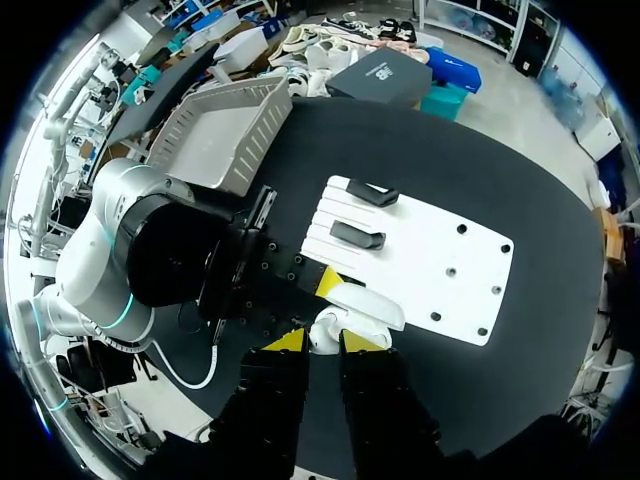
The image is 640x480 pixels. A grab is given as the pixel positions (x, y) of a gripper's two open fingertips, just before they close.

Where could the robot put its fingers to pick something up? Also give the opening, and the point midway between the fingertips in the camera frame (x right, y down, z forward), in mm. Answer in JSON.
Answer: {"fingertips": [[367, 211], [377, 184]], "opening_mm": 41, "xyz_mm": [64, -71, 271]}

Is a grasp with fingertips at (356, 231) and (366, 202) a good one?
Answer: No

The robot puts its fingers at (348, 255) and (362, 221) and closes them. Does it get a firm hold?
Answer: Yes

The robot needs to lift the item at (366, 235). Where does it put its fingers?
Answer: [[352, 254], [363, 223]]

